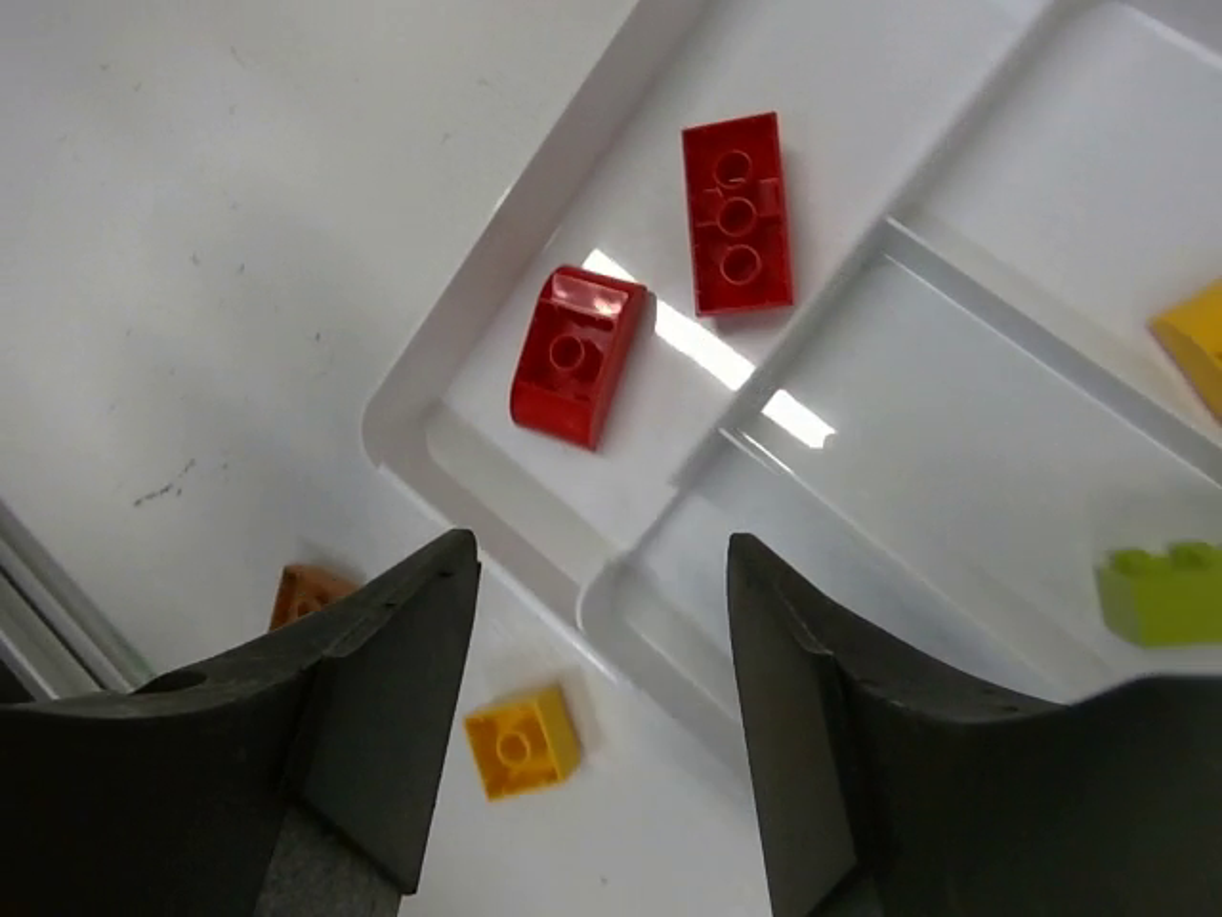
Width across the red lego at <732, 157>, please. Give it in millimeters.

31

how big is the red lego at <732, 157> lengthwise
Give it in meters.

0.06

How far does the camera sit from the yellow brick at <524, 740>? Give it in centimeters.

27

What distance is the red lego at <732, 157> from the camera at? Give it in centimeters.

25

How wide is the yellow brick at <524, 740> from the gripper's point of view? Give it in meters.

0.04

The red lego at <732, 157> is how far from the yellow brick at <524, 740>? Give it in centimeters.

21

